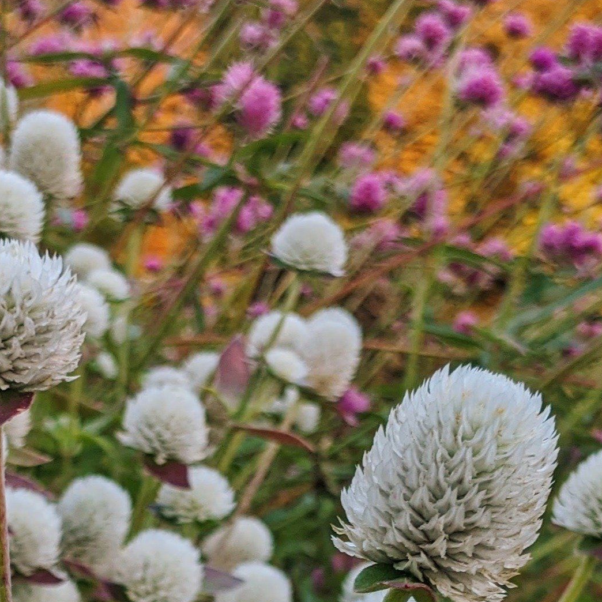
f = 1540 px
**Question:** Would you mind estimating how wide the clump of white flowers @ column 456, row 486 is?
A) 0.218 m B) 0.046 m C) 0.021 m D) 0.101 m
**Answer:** C) 0.021 m

